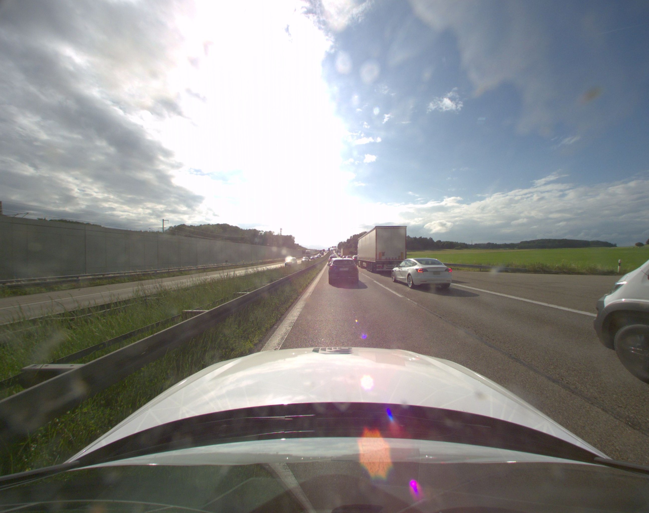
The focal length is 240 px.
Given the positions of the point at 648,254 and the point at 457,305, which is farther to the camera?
the point at 457,305

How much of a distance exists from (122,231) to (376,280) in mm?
30844

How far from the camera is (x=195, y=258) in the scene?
145 feet

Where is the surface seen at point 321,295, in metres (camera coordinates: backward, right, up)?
(-9.54, -0.31, -1.58)

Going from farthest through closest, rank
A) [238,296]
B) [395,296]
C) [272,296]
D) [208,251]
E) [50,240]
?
[208,251] > [50,240] > [395,296] > [272,296] > [238,296]

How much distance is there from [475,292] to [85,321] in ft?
37.7

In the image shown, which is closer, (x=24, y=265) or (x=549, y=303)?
(x=549, y=303)

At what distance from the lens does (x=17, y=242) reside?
19.2 m

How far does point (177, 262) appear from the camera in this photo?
38767mm

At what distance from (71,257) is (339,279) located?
26.7 metres

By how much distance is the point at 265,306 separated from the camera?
584 centimetres

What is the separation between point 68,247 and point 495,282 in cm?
3504

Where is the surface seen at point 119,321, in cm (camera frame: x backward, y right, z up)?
(-334, -289, -90)

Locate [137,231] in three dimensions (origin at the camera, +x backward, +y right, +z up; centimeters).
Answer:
(-3101, -2446, 293)

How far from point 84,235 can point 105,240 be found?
2253 millimetres

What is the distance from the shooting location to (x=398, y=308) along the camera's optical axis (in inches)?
280

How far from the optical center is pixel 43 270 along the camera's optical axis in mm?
20858

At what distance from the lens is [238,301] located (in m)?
5.03

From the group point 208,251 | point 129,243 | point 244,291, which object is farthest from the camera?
point 208,251

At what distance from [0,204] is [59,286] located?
4872 cm

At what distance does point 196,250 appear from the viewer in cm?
4427

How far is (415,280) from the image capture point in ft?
36.4
